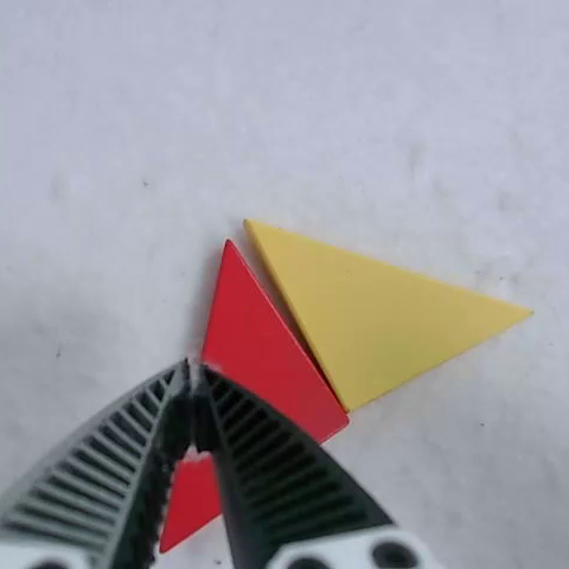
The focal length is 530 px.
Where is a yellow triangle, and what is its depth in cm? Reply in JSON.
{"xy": [378, 323], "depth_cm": 16.1}
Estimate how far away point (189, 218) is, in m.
0.176
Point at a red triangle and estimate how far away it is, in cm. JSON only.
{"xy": [251, 346], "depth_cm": 15.6}
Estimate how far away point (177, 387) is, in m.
0.114
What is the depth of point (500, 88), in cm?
18.7
